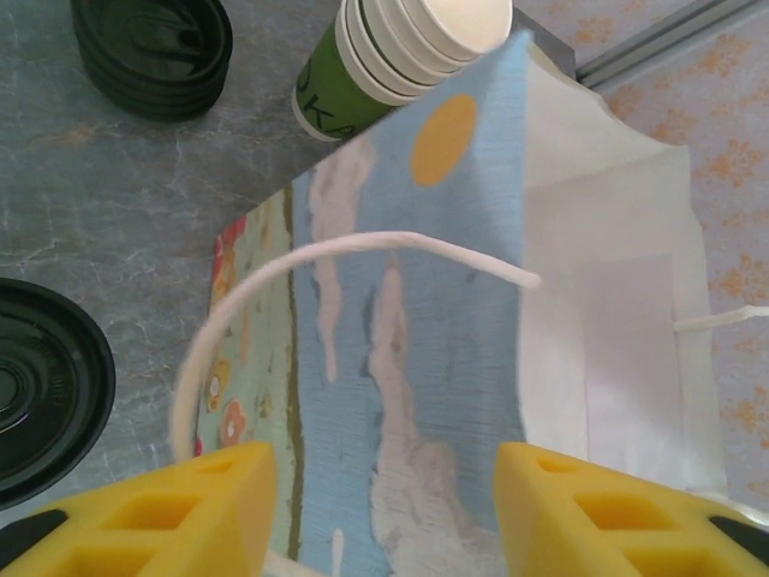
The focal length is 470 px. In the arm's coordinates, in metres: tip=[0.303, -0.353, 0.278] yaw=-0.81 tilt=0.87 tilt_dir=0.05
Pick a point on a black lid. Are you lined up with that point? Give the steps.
Black lid: at (57, 367)
Spot straight below the gripper: (139, 402)
Error right in the image ≈ -0.051 m
Error up in the image ≈ 0.021 m
Image right, in the arm's axes = (cos(yaw), sin(yaw)) = (cos(-0.81), sin(-0.81)) = (0.689, -0.724)
Image up, in the arm's axes = (-sin(yaw), cos(yaw)) = (0.724, 0.689)
Move = error right × image right + error up × image up = -0.051 × (0.689, -0.724) + 0.021 × (0.724, 0.689) = (-0.020, 0.051) m
New position = tip + move = (0.303, -0.353) + (-0.020, 0.051) = (0.283, -0.302) m
Distance to move = √((-0.020)² + 0.051²) = 0.055 m
Lined up (within 0.02 m)? 0.055 ≥ 0.02, so no
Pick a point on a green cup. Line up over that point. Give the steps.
Green cup: at (338, 101)
Spot straight below the gripper: (139, 402)
Error right in the image ≈ 0.107 m
Error up in the image ≈ 0.213 m
Image right, in the arm's axes = (cos(yaw), sin(yaw)) = (cos(-0.81), sin(-0.81)) = (0.689, -0.724)
Image up, in the arm's axes = (-sin(yaw), cos(yaw)) = (0.724, 0.689)
Move = error right × image right + error up × image up = 0.107 × (0.689, -0.724) + 0.213 × (0.724, 0.689) = (0.228, 0.069) m
New position = tip + move = (0.303, -0.353) + (0.228, 0.069) = (0.531, -0.284) m
Distance to move = √(0.228² + 0.069²) = 0.238 m
Lined up already (within 0.02 m)? 0.238 ≥ 0.02, so no
